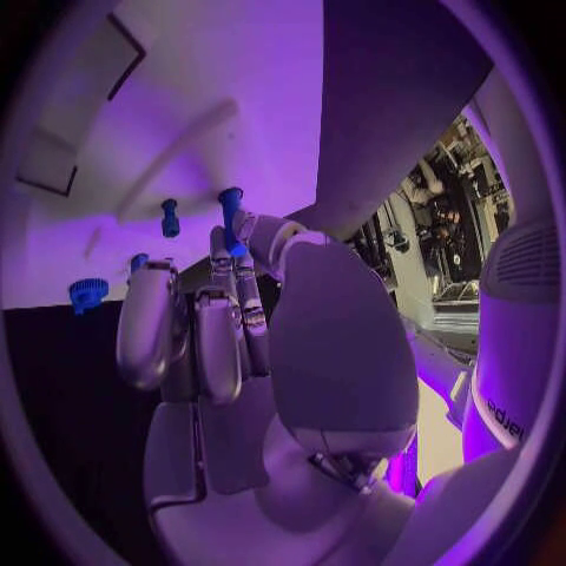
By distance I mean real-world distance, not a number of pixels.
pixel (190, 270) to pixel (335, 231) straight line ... 371 millimetres
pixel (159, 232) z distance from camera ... 120 millimetres
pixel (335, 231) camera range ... 424 millimetres
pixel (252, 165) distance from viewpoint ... 108 millimetres
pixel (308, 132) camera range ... 98 millimetres
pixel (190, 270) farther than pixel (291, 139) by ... 165 millimetres
